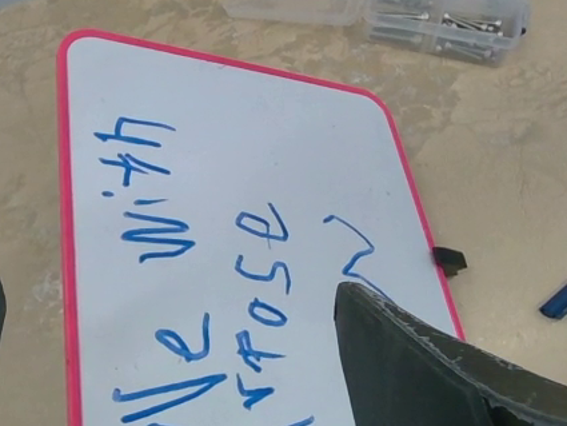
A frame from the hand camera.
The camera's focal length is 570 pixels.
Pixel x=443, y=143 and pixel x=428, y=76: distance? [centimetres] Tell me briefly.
Roughly 7.1 centimetres.
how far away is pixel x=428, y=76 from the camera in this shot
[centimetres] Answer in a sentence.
It's about 54.6 centimetres away.
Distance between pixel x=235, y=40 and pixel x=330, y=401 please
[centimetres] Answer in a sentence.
I get 36.7 centimetres.
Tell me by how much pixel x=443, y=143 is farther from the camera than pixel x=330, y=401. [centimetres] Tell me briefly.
Around 18.0 centimetres deeper.
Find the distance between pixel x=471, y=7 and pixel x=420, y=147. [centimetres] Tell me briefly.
15.7 centimetres
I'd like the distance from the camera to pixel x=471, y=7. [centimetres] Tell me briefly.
About 56.4 centimetres from the camera.
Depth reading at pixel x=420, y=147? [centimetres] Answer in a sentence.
It's 51.5 centimetres away.
